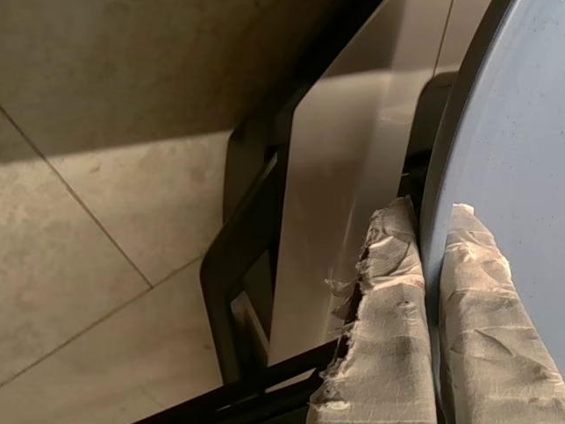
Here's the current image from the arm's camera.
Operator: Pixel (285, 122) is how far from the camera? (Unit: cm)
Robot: Roughly 40.3 cm.
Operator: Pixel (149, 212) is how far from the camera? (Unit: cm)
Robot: Roughly 61.6 cm.
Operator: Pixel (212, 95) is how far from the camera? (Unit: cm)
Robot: Roughly 59.9 cm.
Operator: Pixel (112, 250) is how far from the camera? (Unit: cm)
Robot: Roughly 61.9 cm.
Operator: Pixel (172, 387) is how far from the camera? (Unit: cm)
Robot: Roughly 69.0 cm.
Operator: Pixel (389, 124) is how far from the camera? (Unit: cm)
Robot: Roughly 39.6 cm.
